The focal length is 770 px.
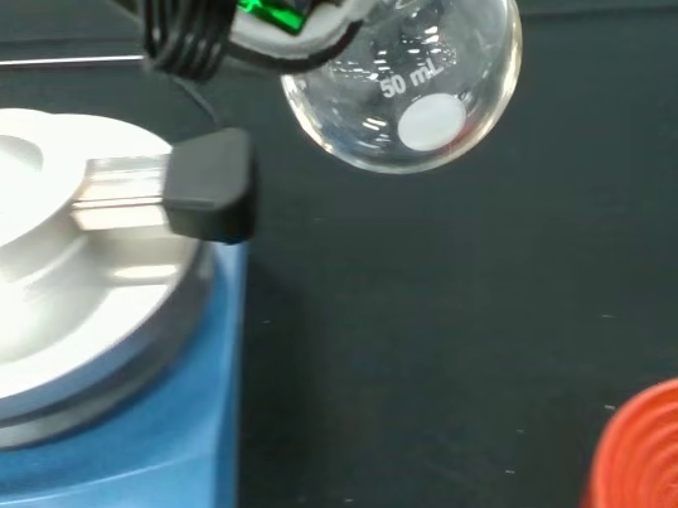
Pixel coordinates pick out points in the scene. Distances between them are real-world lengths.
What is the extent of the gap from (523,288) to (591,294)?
31 millimetres

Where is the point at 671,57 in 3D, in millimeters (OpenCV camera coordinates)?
(207, -123, 482)

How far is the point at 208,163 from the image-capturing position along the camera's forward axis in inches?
10.36

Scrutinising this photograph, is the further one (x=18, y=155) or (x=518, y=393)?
(x=518, y=393)

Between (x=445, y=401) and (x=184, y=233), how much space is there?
0.139 m

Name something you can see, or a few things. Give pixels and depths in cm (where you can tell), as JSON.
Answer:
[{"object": "red ring", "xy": [671, 464]}, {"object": "heater", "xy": [71, 319], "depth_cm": 25.6}]

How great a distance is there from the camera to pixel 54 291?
26.4 centimetres

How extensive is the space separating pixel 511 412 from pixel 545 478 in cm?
3.0

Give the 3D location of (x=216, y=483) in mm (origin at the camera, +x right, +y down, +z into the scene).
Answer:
(-39, 73, 248)

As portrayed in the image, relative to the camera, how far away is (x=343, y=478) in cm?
31.1

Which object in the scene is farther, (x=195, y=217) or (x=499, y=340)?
(x=499, y=340)

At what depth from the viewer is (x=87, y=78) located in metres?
0.504

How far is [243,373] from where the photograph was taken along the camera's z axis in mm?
346

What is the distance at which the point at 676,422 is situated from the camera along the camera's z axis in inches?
10.60

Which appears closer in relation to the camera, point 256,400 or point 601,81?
point 256,400

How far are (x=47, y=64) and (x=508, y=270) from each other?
13.36 inches

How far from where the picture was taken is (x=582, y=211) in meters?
0.400

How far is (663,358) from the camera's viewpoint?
1.112ft
